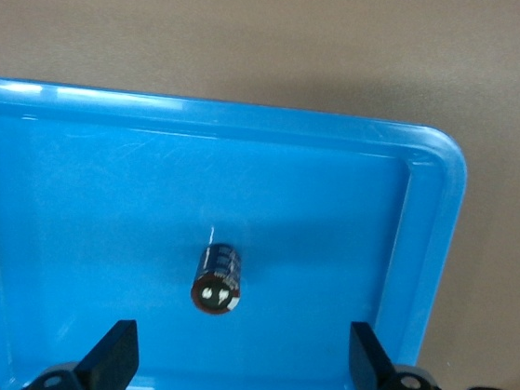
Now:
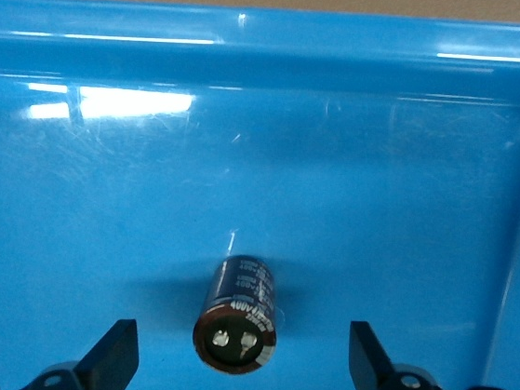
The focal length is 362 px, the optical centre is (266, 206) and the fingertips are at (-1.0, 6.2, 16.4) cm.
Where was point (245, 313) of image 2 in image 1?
[222, 278]
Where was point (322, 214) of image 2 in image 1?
[273, 218]
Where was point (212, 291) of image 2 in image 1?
[201, 265]
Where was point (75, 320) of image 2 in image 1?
[103, 285]
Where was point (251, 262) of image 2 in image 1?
[226, 248]
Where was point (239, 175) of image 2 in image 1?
[220, 192]
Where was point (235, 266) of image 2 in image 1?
[216, 251]
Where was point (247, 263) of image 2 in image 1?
[224, 249]
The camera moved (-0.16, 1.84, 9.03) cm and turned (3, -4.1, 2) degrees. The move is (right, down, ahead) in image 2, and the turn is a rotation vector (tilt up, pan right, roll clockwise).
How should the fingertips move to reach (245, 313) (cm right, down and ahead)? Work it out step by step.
In image 1: (222, 278)
Lens distortion: small
Corrected for the turn = (222, 278) rotated by (-3, 4.1, -2) degrees = (251, 299)
Parallax in y = 299 - 313 = -14 px
Pixels from centre = 299 - 206 = 93 px
Depth = (focal length · move down - pixels from centre · move ahead) / parallax = (362 · 1.84 - 93 · 9.03) / (-14) = (666.08 - 839.79) / (-14) = -173.71 / (-14) = 12.4 cm
Right of the camera = (x - centre x) · depth / focal length = (245 - 266) · 12.4 / 362 = -0.7 cm
Down from the camera = (y - centre y) · depth / focal length = (313 - 206) · 12.4 / 362 = 3.7 cm
Offset = (right, down, depth) - fingertips = (-0.7, 3.7, 12.4) - (-1.0, 6.2, 16.4) = (0.3, -2.5, -4.0) cm
Between the fingers? no
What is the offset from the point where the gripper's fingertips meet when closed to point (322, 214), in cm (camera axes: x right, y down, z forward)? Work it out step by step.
In image 1: (273, 218)
Lens distortion: small
Corrected for the turn = (273, 218) rotated by (-3, 4.1, -2) degrees = (300, 236)
Parallax in x = 300 - 322 = -22 px
Pixels from centre = 300 - 266 = 34 px
Depth = (focal length · move right - pixels from centre · move ahead) / parallax = (362 · (-0.16) - 34 · 9.03) / (-22) = (-57.92 - 307.02) / (-22) = -364.94 / (-22) = 16.6 cm
Right of the camera = (x - centre x) · depth / focal length = (322 - 266) · 16.6 / 362 = 2.6 cm
Down from the camera = (y - centre y) · depth / focal length = (214 - 206) · 16.6 / 362 = 0.4 cm
Offset = (right, down, depth) - fingertips = (2.6, 0.4, 16.6) - (-1.0, 6.2, 16.4) = (3.6, -5.8, 0.2) cm
Between the fingers? no
